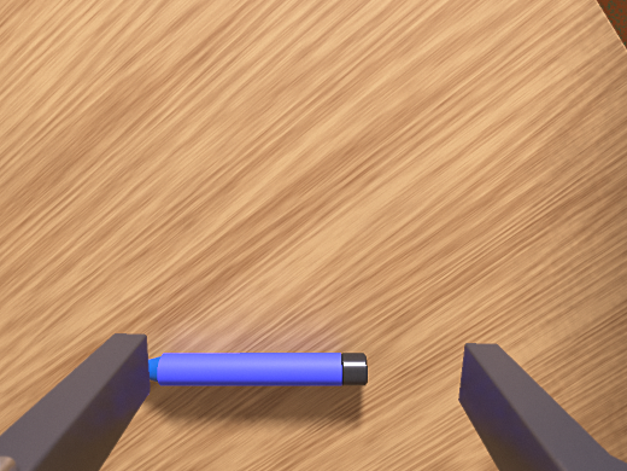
How much more distant than pixel x=388, y=74 is pixel x=419, y=443?
Answer:
Something like 4.3 cm.
Say the depth of the marker near x=261, y=368.
Answer:
That's 20.6 cm.
Let me know the depth of pixel x=36, y=105.
Answer:
It's roughly 19.4 cm from the lens.
